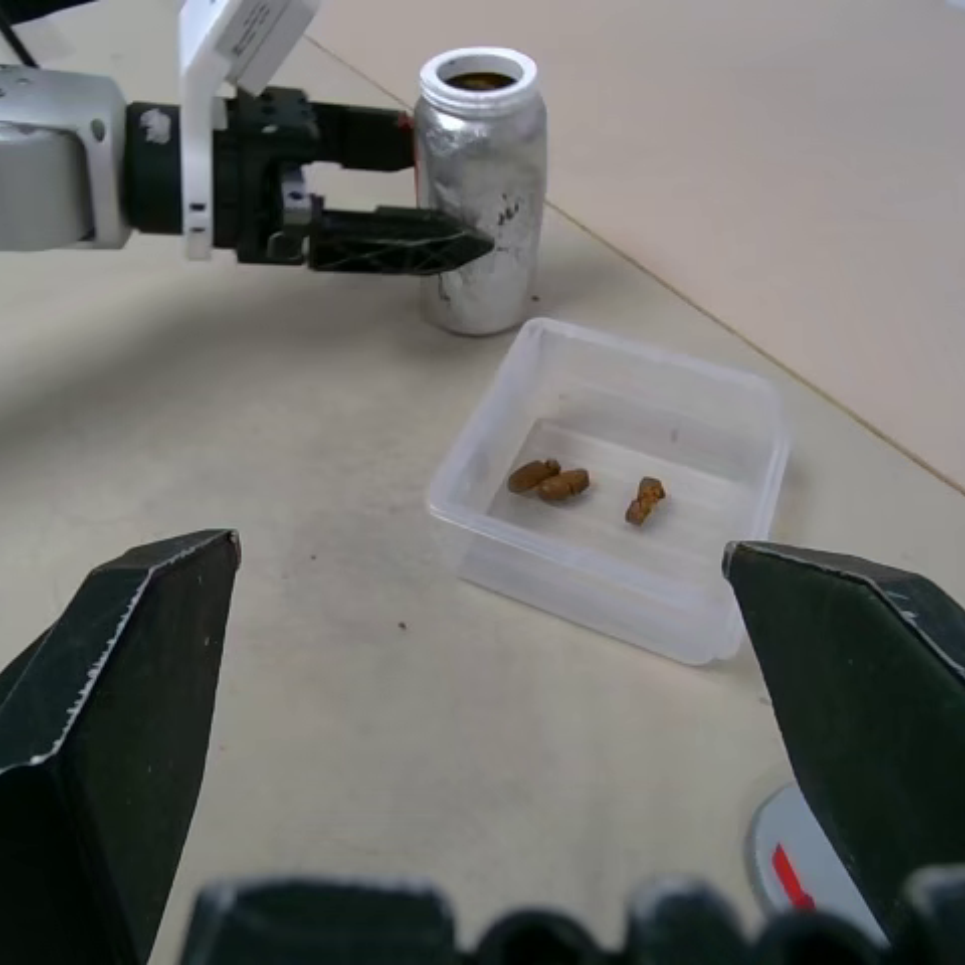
Input: Which of the box and the lid is at the front, depth-wise?
Output: the lid
Input: What's the minimum gripper opening that fits around the box in centimetres? Roughly is fine.
Output: approx. 12 centimeters
